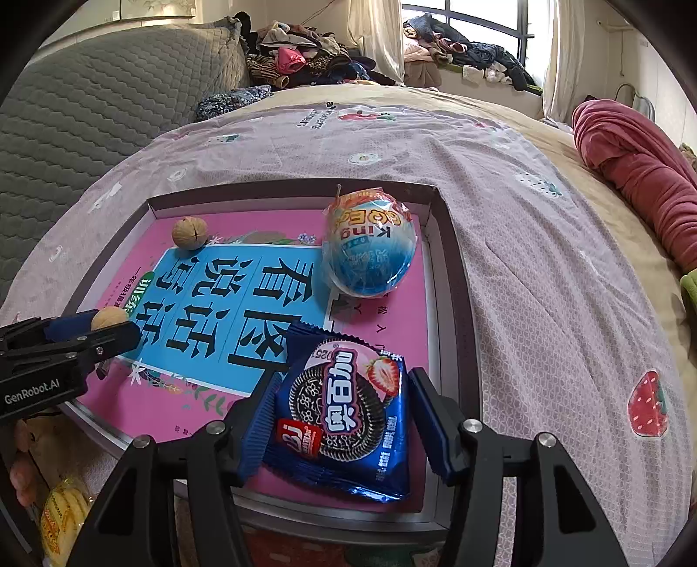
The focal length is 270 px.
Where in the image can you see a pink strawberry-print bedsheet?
(545, 262)

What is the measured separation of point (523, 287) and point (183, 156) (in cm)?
52.8

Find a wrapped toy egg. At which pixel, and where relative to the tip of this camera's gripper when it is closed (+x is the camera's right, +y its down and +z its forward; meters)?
(370, 244), offset (0.011, -0.066, 0.000)

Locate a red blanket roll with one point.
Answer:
(632, 162)

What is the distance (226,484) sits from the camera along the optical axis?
5.5 centimetres

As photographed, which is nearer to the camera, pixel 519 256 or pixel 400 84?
pixel 519 256

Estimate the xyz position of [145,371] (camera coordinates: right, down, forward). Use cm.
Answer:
(-13.1, 4.3, 13.4)

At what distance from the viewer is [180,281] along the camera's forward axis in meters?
0.18

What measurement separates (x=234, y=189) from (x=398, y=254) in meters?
0.18

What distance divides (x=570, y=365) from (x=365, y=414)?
5.43 inches

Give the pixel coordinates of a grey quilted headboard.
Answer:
[87,109]

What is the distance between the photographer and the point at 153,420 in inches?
4.53

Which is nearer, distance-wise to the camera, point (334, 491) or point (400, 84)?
point (334, 491)

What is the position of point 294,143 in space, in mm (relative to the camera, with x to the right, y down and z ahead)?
(-73, -226, 322)

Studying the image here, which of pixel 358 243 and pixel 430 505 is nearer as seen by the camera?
pixel 430 505

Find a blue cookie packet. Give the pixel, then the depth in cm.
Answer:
(344, 415), 9.3 cm

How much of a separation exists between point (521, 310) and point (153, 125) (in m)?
1.07

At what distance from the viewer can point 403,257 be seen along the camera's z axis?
0.447 feet

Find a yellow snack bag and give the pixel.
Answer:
(61, 519)

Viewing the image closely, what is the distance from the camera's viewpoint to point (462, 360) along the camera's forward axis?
0.12 m

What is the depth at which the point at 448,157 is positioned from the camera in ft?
0.90

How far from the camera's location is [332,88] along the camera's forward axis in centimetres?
90.7

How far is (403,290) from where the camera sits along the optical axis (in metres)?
0.16
